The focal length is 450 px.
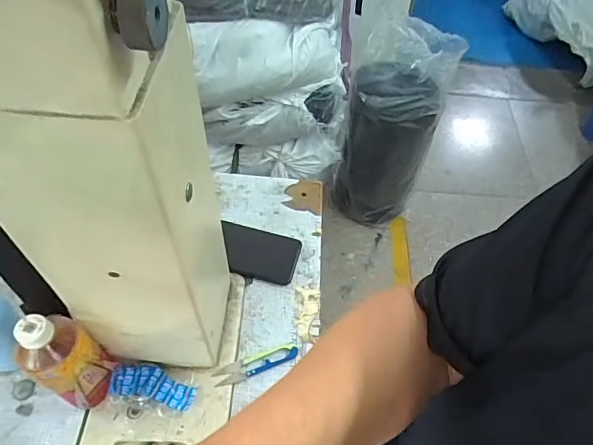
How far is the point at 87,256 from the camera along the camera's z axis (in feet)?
1.35

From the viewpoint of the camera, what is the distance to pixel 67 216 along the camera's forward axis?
368 mm

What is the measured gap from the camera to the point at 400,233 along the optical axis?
1653 mm

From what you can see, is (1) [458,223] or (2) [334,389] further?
(1) [458,223]

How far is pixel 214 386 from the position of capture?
626 mm

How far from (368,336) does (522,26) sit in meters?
2.07

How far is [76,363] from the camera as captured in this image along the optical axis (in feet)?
1.73

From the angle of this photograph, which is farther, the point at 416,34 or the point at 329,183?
the point at 329,183

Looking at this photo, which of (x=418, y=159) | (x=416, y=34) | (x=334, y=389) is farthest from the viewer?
(x=418, y=159)

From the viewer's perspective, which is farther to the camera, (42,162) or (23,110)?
(42,162)

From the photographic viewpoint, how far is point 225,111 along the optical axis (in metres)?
1.32

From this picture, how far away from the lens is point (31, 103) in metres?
0.28

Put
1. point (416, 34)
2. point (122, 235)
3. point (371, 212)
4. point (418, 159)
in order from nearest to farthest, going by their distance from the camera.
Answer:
point (122, 235)
point (416, 34)
point (418, 159)
point (371, 212)

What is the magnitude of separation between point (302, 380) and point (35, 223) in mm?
252

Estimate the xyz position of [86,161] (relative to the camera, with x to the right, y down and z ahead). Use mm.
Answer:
(-141, -41, 316)

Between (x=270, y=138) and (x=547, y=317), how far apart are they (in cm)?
116.9

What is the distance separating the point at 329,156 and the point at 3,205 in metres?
1.14

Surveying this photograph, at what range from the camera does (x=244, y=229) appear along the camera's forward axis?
2.535ft

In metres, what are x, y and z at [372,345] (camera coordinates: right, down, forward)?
(0.054, 0.086, 0.314)

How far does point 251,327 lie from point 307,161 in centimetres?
82.4

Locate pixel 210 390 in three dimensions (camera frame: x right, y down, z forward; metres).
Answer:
(-0.114, 0.227, 0.622)

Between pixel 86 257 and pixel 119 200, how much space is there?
98mm

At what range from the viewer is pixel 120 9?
0.800 feet
